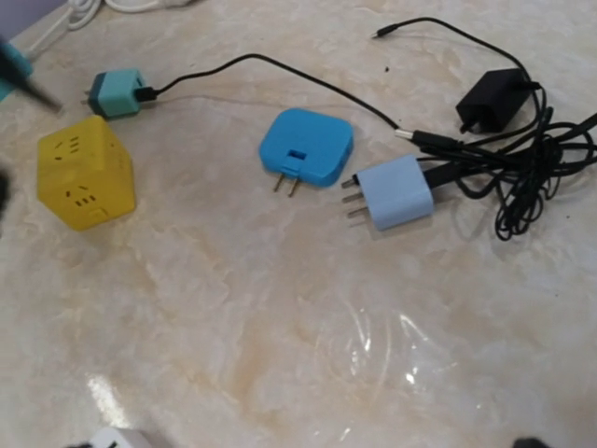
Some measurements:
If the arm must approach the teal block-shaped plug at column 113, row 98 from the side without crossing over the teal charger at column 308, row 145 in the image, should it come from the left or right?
left
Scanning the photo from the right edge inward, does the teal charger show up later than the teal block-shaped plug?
no
